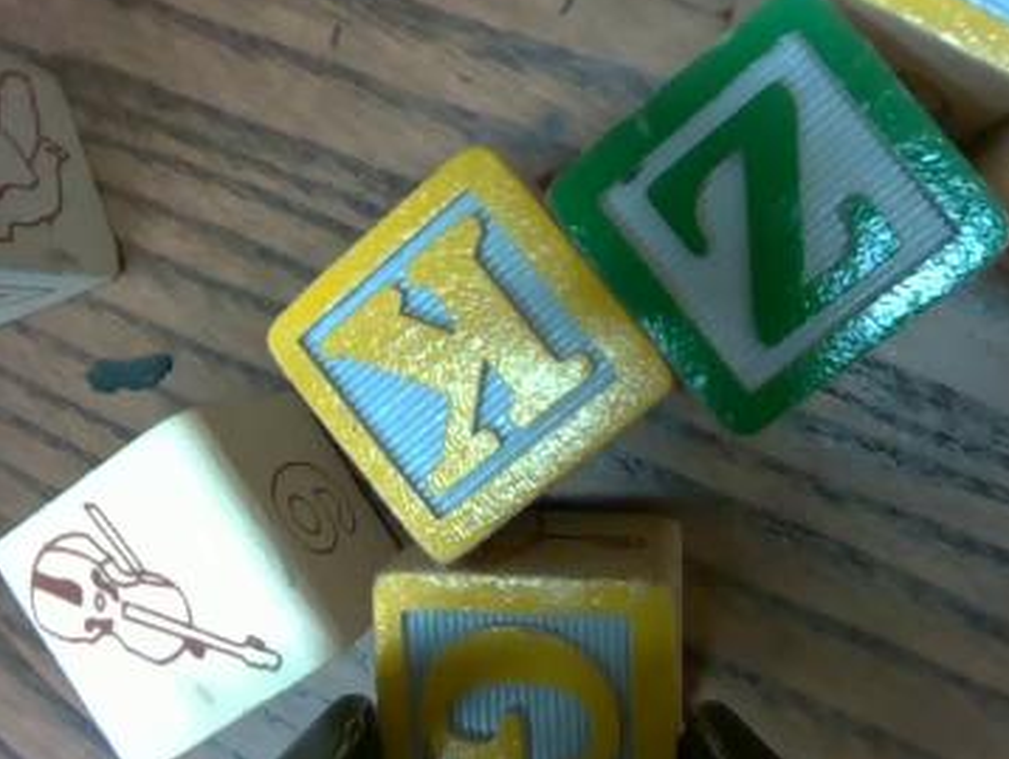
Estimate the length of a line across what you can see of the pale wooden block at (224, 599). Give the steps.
Physical size ≈ 3.0 cm
Edge pixels: (127, 448), (282, 690)
Apparent size = √((282 − 127)² + (690 − 448)²) = 287 px
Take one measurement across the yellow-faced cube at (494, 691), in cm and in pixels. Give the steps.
Physical size ≈ 2.9 cm
Edge pixels: (379, 691), (680, 691)
Apparent size = 680 − 379 = 301 px
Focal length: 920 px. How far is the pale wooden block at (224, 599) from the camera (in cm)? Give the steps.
Depth = focal length × physical size ÷ apparent size = 920 × 3.0 ÷ 287 = 9.6 cm
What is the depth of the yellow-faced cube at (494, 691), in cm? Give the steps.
Depth = focal length × physical size ÷ apparent size = 920 × 2.9 ÷ 301 = 8.9 cm
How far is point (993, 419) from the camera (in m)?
0.11
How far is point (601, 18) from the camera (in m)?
0.11
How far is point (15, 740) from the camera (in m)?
0.14
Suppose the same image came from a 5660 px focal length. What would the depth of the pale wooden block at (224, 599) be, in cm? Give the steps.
Depth = focal length × physical size ÷ apparent size = 5660 × 3.0 ÷ 287 = 59.2 cm
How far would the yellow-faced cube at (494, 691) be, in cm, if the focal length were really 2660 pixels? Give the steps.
Depth = focal length × physical size ÷ apparent size = 2660 × 2.9 ÷ 301 = 25.6 cm
